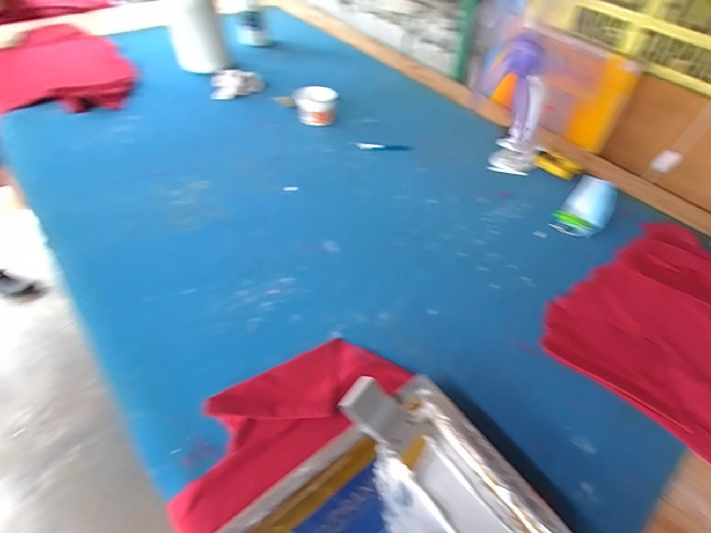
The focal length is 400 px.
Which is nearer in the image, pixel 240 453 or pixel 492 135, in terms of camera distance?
pixel 240 453

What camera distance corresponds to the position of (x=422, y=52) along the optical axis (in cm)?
170.9

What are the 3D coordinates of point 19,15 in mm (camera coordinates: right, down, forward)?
(-1277, -969, 1716)

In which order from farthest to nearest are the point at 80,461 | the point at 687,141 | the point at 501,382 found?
the point at 80,461, the point at 687,141, the point at 501,382

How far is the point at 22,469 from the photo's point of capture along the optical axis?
144.2 centimetres

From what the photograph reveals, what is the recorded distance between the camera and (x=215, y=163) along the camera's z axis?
3.419 feet

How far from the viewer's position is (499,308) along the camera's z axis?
0.738 meters

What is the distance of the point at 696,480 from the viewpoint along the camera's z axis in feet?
1.724

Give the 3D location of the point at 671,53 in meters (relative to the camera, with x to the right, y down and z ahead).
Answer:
(0.805, -0.545, 0.941)

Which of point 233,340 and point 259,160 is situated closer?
point 233,340

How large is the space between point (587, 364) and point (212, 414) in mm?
590

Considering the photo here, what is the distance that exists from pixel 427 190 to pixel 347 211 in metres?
0.210

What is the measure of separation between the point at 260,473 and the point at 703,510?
614 mm

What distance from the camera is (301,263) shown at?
32.00 inches

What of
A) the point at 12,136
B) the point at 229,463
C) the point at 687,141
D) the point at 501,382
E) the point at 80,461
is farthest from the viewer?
the point at 80,461

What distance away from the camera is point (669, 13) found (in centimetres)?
90.6

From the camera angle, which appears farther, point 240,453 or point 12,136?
point 12,136

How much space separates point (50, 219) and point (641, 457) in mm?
1226

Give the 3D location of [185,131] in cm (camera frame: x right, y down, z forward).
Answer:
(-44.8, -36.4, 114.6)

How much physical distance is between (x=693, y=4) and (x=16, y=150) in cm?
176.4

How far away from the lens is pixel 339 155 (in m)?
1.094

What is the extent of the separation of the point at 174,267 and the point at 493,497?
688 millimetres

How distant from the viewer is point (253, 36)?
1.581 meters
